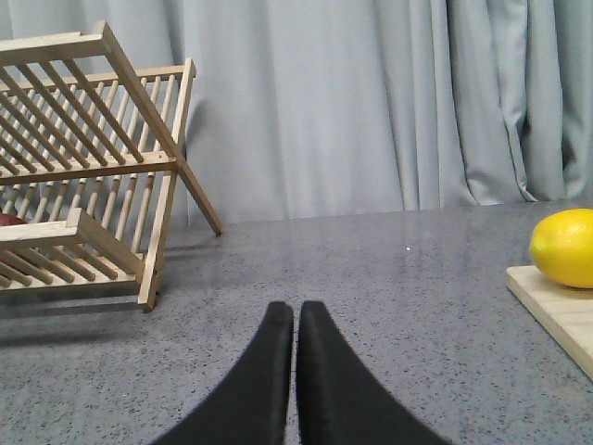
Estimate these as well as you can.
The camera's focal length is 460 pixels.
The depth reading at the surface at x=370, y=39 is 719 mm.
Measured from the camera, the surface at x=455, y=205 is 754 mm away.
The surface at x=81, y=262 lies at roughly 540 mm from the camera.
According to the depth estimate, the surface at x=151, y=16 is 739 mm from the camera.
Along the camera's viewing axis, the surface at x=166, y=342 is 398 mm out.
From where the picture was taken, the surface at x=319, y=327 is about 97 mm away.
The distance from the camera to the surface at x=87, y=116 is 484 mm.
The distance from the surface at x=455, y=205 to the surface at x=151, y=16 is 580 mm.
